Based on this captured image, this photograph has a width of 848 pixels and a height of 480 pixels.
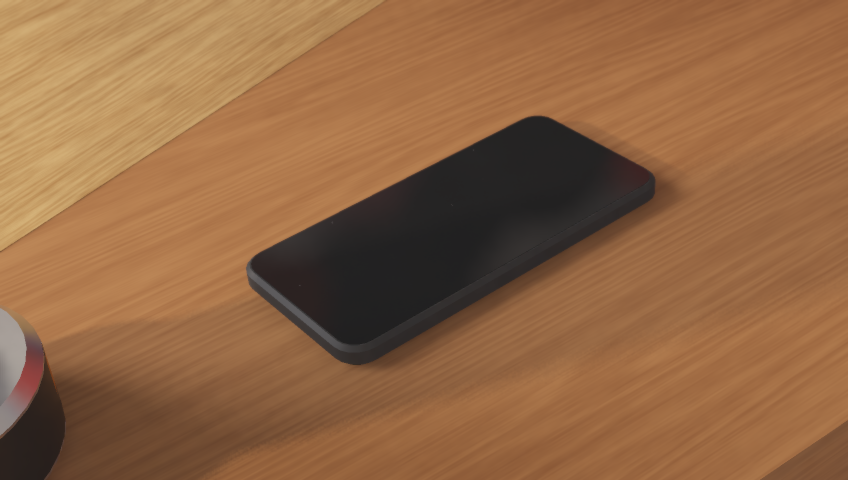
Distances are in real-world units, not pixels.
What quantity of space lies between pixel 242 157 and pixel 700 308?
0.642 ft

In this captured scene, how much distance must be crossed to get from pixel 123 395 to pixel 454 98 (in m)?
0.20

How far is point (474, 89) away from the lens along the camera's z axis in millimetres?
554

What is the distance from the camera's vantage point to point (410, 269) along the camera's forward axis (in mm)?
445

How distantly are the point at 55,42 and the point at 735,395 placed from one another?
37.3cm

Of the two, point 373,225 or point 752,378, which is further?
point 373,225

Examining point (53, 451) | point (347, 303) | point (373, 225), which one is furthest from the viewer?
point (373, 225)

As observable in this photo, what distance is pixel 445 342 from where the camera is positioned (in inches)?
16.78

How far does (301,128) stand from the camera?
540mm

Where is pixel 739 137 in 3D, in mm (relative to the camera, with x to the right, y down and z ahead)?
(121, -39, 509)

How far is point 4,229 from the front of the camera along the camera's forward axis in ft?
1.63

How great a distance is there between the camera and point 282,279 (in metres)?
0.45

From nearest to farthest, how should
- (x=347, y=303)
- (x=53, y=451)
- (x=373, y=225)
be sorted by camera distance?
(x=53, y=451)
(x=347, y=303)
(x=373, y=225)

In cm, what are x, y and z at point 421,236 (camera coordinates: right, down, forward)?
(-0.1, -0.1, 46.0)

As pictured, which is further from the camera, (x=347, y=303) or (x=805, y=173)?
(x=805, y=173)

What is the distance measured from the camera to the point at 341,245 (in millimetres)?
459

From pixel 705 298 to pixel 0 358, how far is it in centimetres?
22.1

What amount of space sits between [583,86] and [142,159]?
0.18 m

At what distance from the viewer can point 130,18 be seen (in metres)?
0.63

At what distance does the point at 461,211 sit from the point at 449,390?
0.08 m

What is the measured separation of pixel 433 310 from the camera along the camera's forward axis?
428 millimetres

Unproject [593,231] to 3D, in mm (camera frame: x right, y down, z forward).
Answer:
(59, -3, 464)

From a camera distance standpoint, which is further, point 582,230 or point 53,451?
point 582,230
